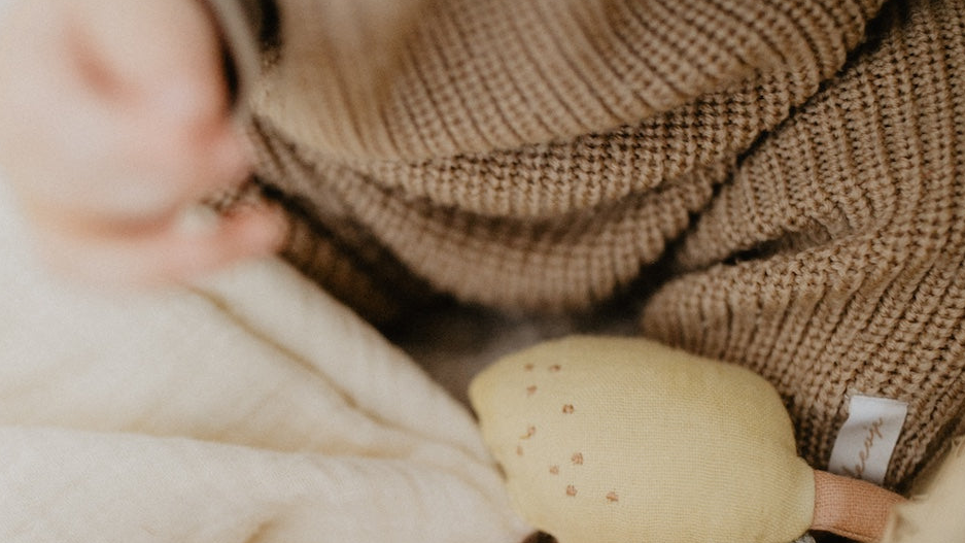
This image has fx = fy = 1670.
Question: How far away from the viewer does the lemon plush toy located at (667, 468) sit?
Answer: 0.437 m

